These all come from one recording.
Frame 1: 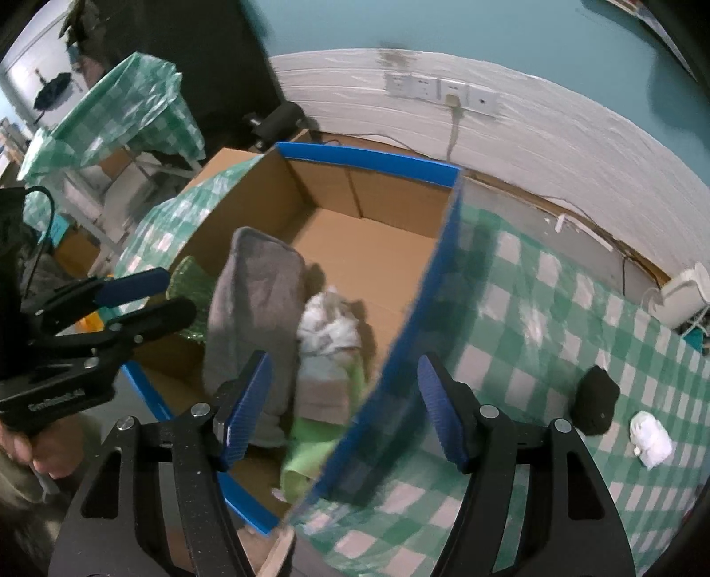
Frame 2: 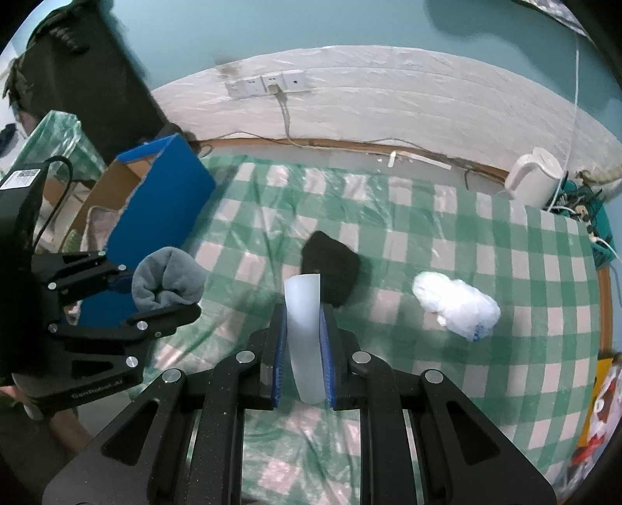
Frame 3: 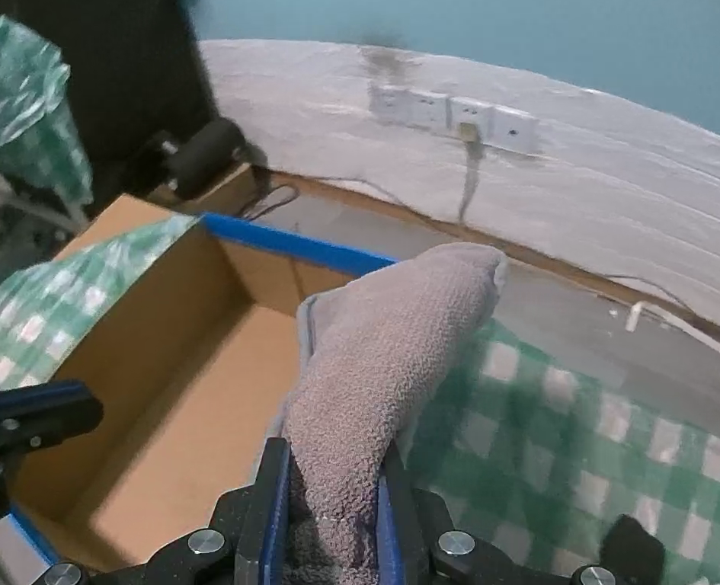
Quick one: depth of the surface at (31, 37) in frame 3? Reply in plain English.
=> It's 0.522 meters away.
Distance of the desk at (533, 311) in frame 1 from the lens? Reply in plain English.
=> Close to 0.234 meters.
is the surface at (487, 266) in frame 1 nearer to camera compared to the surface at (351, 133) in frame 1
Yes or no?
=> yes
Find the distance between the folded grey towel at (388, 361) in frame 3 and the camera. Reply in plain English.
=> Around 0.118 meters.
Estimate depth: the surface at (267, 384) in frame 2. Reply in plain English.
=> Its depth is about 0.066 meters.
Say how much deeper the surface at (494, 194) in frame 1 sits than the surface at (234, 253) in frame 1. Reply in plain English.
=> By about 0.513 meters.
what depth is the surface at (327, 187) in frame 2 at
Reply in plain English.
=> About 0.296 meters from the camera.
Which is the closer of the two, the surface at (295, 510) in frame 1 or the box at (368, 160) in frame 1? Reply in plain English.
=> The surface at (295, 510) in frame 1 is closer.
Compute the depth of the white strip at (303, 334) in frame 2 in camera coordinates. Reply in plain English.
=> Close to 0.110 meters.
